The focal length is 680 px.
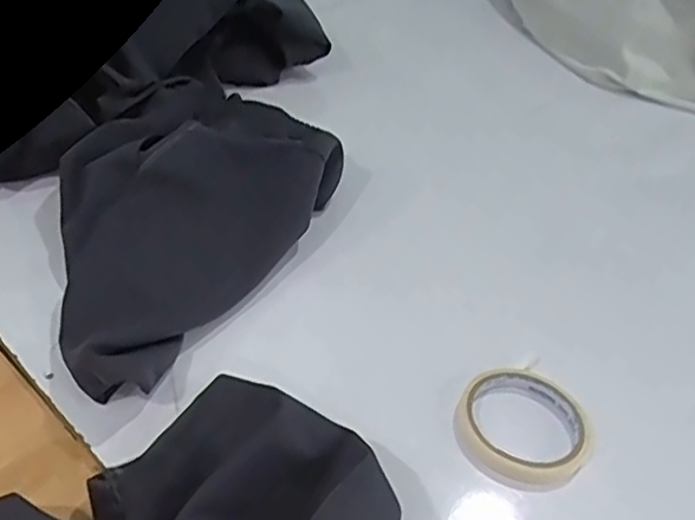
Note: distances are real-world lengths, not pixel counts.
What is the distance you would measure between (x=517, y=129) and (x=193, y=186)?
0.766 metres

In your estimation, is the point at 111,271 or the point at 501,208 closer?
the point at 111,271

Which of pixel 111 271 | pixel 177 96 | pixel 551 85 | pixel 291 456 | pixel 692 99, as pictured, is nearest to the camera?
pixel 291 456

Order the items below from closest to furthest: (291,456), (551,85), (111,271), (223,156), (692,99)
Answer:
(291,456) → (111,271) → (223,156) → (692,99) → (551,85)

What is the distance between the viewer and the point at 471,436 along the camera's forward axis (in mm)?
474

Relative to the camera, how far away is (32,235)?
608mm

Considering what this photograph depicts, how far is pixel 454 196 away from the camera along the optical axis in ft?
4.690

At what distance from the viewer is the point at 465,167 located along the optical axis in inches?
53.75

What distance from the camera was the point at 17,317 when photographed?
53.3 cm

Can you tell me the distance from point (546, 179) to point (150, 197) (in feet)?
2.837

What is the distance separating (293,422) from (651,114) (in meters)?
0.760

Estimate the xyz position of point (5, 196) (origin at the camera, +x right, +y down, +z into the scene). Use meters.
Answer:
(-0.326, -0.060, 0.650)

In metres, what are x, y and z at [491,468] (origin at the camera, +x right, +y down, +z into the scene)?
(0.098, 0.143, 0.467)

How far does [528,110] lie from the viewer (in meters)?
1.134

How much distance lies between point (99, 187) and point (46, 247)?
73 mm

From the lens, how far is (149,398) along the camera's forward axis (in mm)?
489

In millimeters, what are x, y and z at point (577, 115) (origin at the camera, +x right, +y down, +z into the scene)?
(356, -224, 1059)

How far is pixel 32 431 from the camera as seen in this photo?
1.538 feet

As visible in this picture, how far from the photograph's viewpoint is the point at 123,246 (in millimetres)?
547

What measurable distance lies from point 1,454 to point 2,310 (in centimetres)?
12.8

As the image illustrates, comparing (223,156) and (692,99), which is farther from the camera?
(692,99)

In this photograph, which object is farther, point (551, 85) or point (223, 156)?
point (551, 85)

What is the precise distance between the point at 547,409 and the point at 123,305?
330mm
